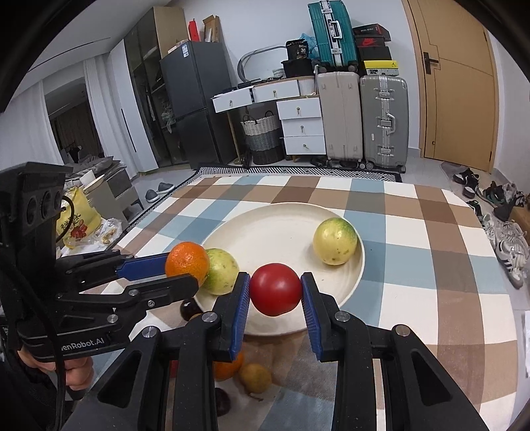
> Would the brownish-yellow fruit at (x=256, y=378) take up more room on the table than the yellow-green guava at (x=335, y=241)?
a. yes
b. no
b
> Someone says the red tomato at (x=276, y=293) is nearer to the camera than the dark purple fruit at (x=189, y=309). Are they right?
a. yes
b. no
a
> If you rotated this photo by 180 degrees, would the green guava at (x=220, y=272) be the higher of the two, compared with the brownish-yellow fruit at (x=256, y=378)?
a. no
b. yes
a
> Should a claim that the brownish-yellow fruit at (x=256, y=378) takes up more space than the yellow-green guava at (x=335, y=241) be corrected?
a. no
b. yes
b
